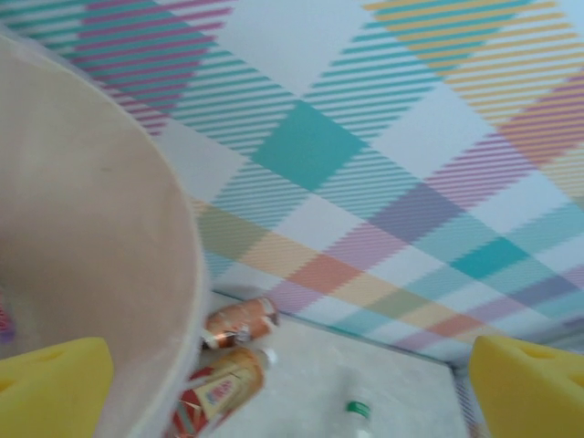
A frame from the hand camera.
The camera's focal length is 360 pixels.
Operator: Am I right that the spot at pixel (x=127, y=212) is closer to the camera than the spot at pixel (x=260, y=417), or not?
Robot: Yes
Operator: Say the depth of the spot at pixel (x=274, y=123). No need to be exact. Spell it out.
Robot: Three hundred forty-two millimetres
Operator: i need the depth for the spot at pixel (x=273, y=219)
No need to be exact. Spell it out.
Robot: Four hundred fifty-two millimetres
Operator: Report the depth value at the spot at pixel (x=180, y=162). No need to be exact. Spell it out.
Robot: Three hundred seventy-eight millimetres
